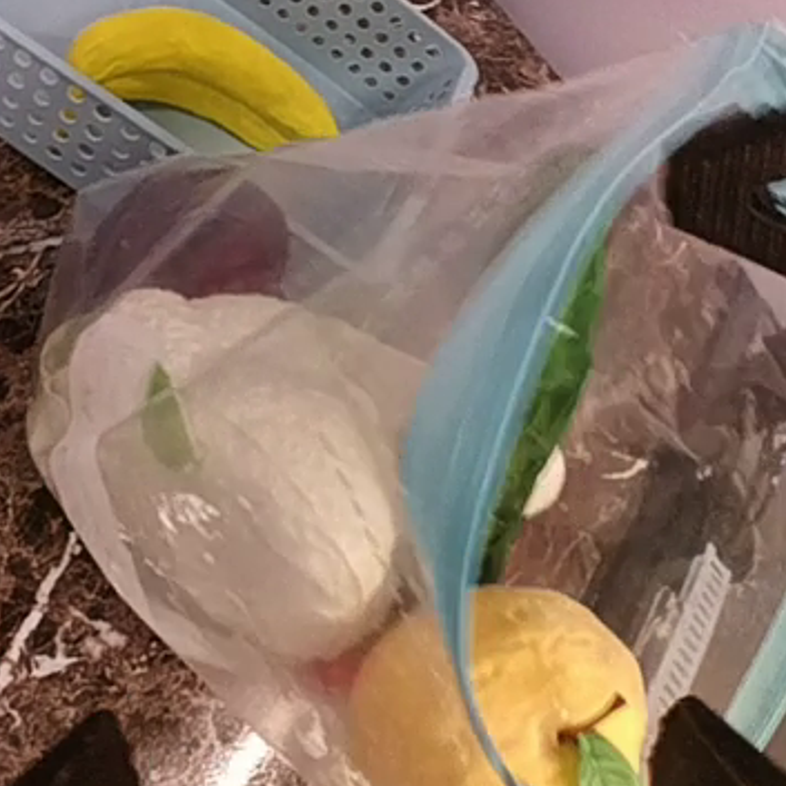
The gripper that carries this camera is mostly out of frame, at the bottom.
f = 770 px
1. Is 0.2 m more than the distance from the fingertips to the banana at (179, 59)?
no
